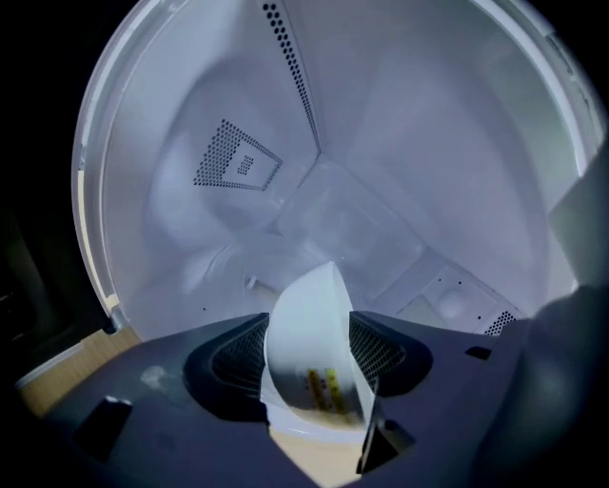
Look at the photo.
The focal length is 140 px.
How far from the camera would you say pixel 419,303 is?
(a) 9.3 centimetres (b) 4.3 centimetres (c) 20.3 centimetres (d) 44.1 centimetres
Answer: c
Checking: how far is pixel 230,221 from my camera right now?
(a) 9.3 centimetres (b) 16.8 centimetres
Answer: b
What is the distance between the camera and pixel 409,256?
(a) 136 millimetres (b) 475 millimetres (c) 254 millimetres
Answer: c
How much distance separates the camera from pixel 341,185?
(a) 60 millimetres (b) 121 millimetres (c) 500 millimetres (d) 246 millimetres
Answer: d
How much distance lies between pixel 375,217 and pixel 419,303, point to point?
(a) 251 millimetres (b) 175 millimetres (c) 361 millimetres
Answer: b
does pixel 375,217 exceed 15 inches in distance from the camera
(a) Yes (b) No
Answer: b
